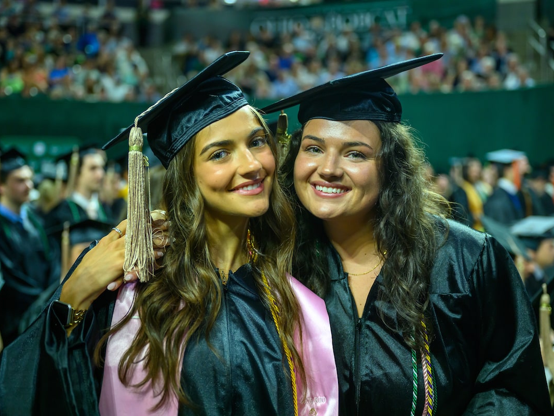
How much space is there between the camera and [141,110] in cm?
1055

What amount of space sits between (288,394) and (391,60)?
1193 centimetres

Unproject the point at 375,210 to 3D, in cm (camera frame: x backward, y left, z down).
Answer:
(-239, -37, 1)

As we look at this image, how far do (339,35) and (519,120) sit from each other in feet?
19.1

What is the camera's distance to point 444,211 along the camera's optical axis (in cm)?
255

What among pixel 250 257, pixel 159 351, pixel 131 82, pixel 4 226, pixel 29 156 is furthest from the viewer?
pixel 131 82

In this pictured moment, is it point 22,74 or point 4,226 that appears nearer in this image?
point 4,226

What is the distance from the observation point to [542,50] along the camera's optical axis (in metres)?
12.2

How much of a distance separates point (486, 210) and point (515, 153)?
187 cm

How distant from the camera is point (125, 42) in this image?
1443 centimetres

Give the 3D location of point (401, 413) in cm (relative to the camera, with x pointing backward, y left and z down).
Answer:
(-214, -42, 69)

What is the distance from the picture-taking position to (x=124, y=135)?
2085mm

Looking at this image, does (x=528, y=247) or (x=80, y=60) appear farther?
(x=80, y=60)

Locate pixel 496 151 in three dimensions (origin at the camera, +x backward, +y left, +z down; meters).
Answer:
(-10.43, -3.59, -0.92)

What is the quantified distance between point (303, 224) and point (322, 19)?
13624 millimetres

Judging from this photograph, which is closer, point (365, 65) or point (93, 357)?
point (93, 357)

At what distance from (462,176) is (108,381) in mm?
9160

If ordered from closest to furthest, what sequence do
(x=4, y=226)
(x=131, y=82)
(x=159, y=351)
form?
(x=159, y=351) → (x=4, y=226) → (x=131, y=82)

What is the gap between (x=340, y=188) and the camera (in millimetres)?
2201

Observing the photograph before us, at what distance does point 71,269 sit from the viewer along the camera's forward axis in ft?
6.69

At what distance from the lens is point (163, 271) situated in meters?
1.99

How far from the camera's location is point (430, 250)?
2260 millimetres

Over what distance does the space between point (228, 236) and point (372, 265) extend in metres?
0.57
